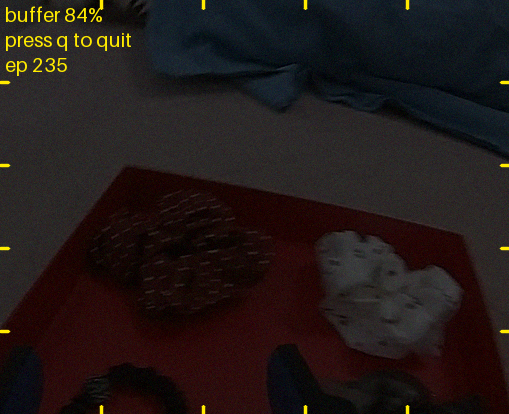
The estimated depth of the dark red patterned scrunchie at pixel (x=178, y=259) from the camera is 25 centimetres.
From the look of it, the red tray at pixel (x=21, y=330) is 20 centimetres from the camera.
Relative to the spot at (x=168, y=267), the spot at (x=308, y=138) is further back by 23 centimetres.
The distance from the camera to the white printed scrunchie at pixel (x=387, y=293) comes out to 25 centimetres.
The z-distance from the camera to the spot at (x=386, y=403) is 17 centimetres.
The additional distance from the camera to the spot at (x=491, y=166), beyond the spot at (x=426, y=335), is 27 centimetres.
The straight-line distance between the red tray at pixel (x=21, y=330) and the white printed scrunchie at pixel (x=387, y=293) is 19 centimetres.
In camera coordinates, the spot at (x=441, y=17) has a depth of 53 centimetres.
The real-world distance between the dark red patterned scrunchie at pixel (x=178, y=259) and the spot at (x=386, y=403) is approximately 13 centimetres.
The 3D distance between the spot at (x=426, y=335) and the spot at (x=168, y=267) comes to 14 centimetres.
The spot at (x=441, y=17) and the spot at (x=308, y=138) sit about 25 centimetres from each other.
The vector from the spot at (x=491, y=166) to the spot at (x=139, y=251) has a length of 42 centimetres.
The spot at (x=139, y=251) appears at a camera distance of 25 centimetres.
